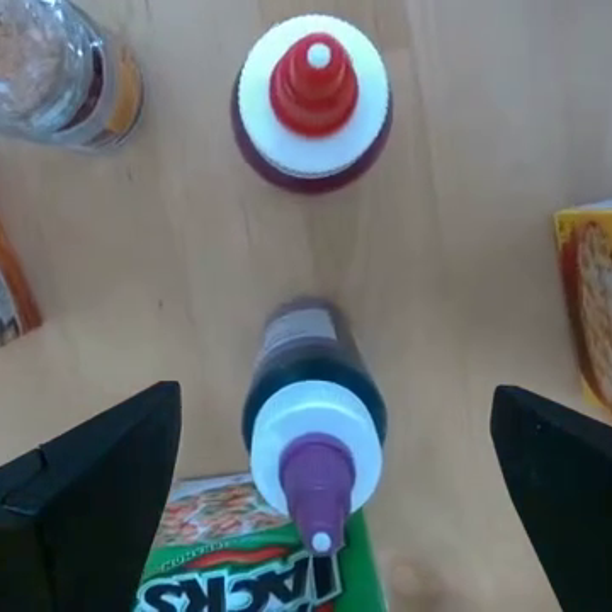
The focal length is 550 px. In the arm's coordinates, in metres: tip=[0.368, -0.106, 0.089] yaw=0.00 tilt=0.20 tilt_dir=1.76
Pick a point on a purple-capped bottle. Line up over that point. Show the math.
Purple-capped bottle: at (313, 425)
Spot straight below the gripper: (334, 407)
Error right in the image: about -0.004 m
Error up in the image: about -0.004 m
Image right, in the arm's axes = (cos(yaw), sin(yaw)) = (cos(0.00), sin(0.00)) = (1.000, 0.000)
Image up, in the arm's axes = (-sin(yaw), cos(yaw)) = (0.000, 1.000)
Move = error right * image right + error up * image up = -0.004 * (1.000, 0.000) + (-0.004) * (0.000, 1.000) = (-0.004, -0.004) m
Target = tip + move = (0.368, -0.106) + (-0.004, -0.004) = (0.364, -0.110) m
Length of the move = sqrt((-0.004)^2 + (-0.004)^2) = 0.006 m
Lined up already (within 0.02 m)? 0.006 < 0.02, so yes
